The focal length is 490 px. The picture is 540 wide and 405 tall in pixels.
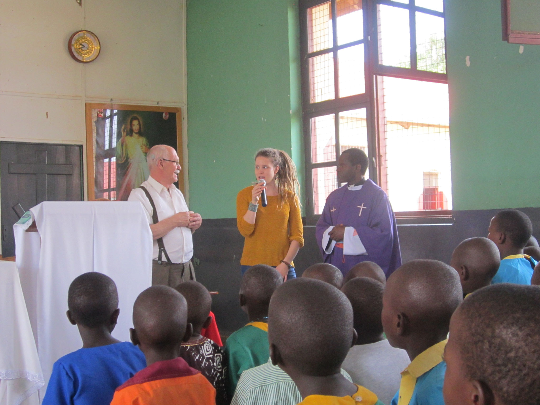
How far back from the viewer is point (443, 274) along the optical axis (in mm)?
1314

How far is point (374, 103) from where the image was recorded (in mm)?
4609

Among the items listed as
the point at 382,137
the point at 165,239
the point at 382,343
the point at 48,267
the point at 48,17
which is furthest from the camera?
the point at 48,17

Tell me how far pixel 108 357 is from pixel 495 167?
2.87 meters

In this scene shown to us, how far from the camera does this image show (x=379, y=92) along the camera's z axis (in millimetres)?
4641

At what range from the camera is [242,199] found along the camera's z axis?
3.30 m

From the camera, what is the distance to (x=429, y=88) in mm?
4297

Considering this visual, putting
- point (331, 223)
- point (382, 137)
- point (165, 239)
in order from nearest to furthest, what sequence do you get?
point (165, 239)
point (331, 223)
point (382, 137)

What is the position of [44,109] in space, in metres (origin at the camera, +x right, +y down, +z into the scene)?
(-2.72, -1.12, 5.89)

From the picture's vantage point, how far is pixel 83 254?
2365mm

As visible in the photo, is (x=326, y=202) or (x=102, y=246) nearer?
(x=102, y=246)

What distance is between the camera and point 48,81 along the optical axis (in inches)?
234

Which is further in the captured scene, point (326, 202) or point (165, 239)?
point (326, 202)

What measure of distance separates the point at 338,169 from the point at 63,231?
178cm

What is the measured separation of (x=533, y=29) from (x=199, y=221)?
220 centimetres

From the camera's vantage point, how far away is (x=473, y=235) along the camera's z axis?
348cm

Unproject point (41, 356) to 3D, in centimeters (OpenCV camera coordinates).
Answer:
(-102, 69, 217)

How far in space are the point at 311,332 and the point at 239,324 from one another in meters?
4.59

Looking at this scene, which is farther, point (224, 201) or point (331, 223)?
point (224, 201)

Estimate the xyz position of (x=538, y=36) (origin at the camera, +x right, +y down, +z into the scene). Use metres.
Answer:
(1.48, -0.92, 2.70)

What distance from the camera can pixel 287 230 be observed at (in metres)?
3.33

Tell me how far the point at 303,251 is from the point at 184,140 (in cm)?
259

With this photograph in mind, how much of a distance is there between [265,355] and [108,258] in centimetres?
111
